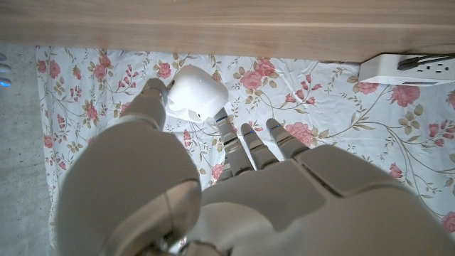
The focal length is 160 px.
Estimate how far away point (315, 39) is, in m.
0.318
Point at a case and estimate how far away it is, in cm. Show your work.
Location: (197, 95)
Edge pixels: (172, 80), (216, 112)
Size in the image = √((216 - 172)² + (112 - 80)²) = 54 px
Actual size ≈ 4.5 cm
Depth = focal length · actual size / size in the image = 160 · 4.5 / 54 = 13.3 cm
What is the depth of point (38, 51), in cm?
65.2
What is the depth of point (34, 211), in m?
0.787
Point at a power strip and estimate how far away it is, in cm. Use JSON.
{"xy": [408, 69], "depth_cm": 32.0}
